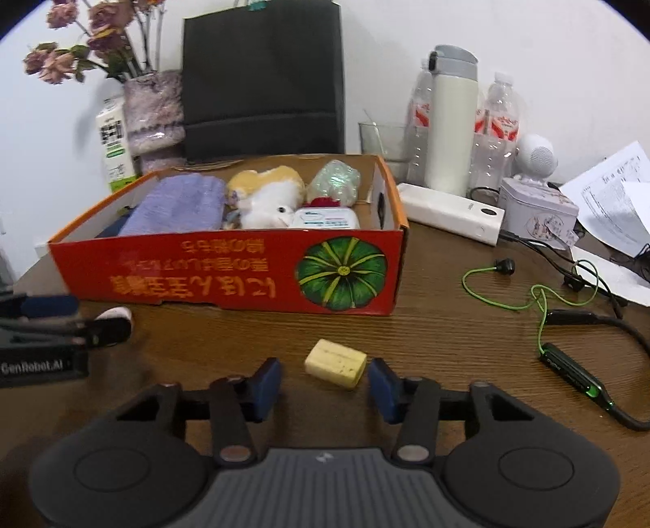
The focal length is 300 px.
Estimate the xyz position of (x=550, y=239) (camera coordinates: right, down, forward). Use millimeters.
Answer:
(287, -68, 306)

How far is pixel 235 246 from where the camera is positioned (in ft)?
0.613

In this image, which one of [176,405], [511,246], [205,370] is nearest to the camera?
[176,405]

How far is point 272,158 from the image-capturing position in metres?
0.364

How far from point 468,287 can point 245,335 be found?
0.625 feet

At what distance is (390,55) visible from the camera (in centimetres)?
38.4

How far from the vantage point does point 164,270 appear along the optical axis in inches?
8.06

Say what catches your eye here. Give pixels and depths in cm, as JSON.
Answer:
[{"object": "plush toy", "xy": [268, 207], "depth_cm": 29.4}, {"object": "yellow block", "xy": [336, 363], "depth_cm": 17.1}, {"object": "red cardboard box", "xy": [227, 276], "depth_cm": 20.4}, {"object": "brown wood-grain table", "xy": [447, 325], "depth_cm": 21.2}]

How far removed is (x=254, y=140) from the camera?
41.1 centimetres

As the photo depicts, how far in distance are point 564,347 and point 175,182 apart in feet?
1.409

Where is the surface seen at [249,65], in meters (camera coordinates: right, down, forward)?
(-0.113, -0.335, 0.342)

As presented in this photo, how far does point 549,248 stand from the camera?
30.2cm

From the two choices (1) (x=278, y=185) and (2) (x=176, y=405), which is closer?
(2) (x=176, y=405)

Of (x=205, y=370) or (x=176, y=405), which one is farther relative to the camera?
(x=205, y=370)

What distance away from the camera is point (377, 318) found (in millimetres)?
219

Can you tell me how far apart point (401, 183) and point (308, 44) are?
242 millimetres

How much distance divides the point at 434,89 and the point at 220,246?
13.15 inches

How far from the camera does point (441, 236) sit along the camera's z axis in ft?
1.064
